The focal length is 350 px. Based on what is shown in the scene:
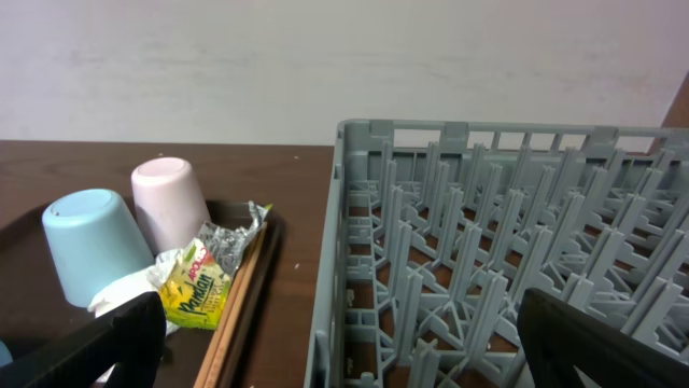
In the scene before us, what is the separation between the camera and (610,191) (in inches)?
16.41

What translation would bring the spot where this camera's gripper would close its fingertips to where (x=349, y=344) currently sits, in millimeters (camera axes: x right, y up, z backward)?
(6, -84, -179)

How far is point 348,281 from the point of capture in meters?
0.33

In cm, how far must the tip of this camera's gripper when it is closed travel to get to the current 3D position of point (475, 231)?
20.0

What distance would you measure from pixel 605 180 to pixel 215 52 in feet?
1.84

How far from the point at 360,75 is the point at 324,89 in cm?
6.1

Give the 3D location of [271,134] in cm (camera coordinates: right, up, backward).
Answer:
(-12.1, 10.1, -60.7)

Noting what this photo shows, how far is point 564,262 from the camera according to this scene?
33.8 cm

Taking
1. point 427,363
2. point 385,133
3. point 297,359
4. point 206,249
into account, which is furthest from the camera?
point 385,133

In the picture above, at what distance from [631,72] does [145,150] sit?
2.626ft

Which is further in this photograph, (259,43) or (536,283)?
(259,43)

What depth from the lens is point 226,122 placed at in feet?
1.96

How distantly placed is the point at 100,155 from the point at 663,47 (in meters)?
0.90

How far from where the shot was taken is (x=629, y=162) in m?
0.41

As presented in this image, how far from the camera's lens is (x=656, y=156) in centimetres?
40.0

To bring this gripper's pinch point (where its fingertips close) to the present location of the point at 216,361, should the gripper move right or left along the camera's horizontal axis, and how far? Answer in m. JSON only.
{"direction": "left", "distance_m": 0.090}

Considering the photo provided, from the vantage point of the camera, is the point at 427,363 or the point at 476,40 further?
the point at 476,40

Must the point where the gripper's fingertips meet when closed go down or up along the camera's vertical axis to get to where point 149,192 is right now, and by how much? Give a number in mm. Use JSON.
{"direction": "up", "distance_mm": 35}

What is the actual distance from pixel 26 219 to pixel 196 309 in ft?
0.96

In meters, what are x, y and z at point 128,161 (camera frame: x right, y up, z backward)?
(-0.341, 0.050, -0.557)

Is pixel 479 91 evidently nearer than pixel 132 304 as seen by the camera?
No

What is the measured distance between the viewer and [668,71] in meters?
0.55

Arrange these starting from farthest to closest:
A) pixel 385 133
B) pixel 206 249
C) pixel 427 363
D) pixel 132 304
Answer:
pixel 385 133, pixel 206 249, pixel 427 363, pixel 132 304

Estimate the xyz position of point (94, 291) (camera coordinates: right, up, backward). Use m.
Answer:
(-0.209, -0.084, -0.292)

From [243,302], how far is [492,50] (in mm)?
503

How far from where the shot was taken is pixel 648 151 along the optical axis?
40.2cm

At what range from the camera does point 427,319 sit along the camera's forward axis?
0.909 ft
